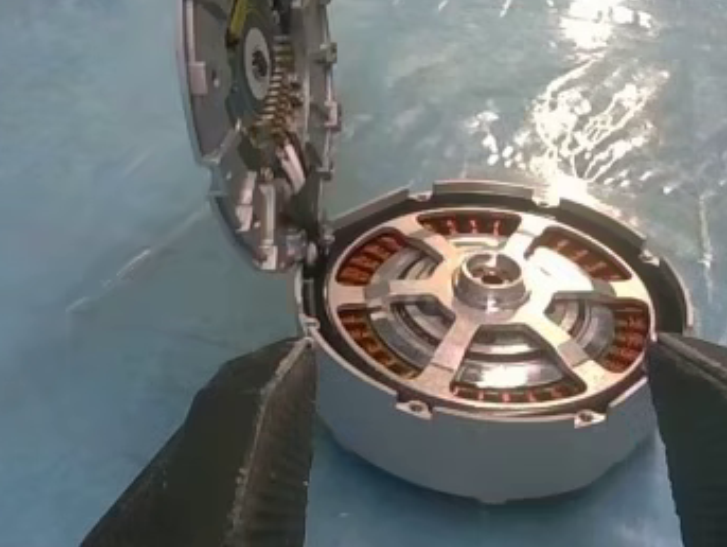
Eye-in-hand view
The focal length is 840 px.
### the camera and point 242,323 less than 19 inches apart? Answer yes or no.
Yes.

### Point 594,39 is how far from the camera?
17.1 inches.

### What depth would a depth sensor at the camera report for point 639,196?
11.7 inches.

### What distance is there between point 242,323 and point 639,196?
6.1 inches.

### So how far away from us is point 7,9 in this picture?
17.7 inches.

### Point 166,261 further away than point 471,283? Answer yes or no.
Yes.

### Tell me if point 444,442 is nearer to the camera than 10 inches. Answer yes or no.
Yes.

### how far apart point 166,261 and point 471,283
4.2 inches.

